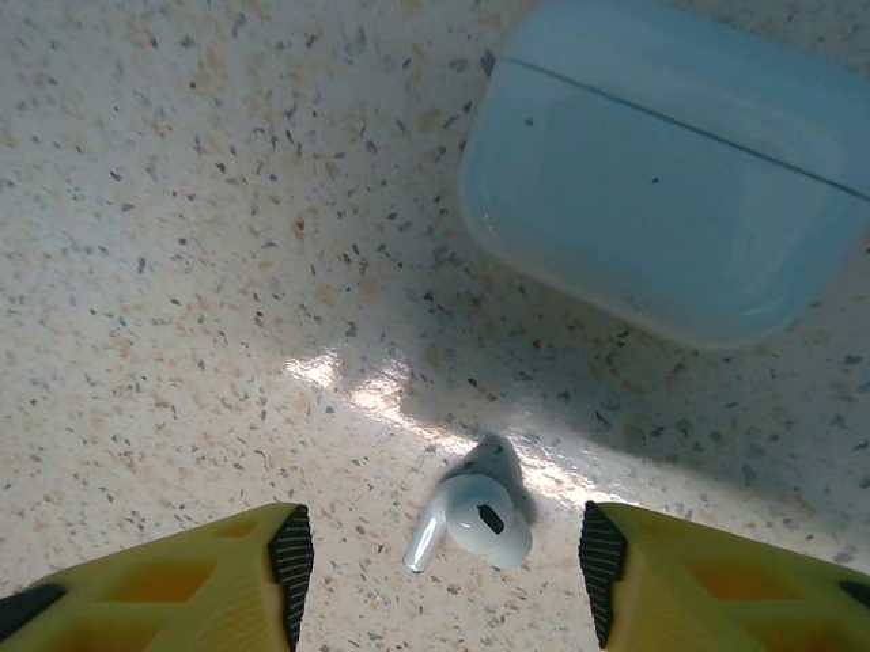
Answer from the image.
Relative to the gripper's fingertips, what are the x, y and z of the loose white earbud? Camera axes x right, y down, z forward; units centimeters.
(0.5, 0.4, 1.4)
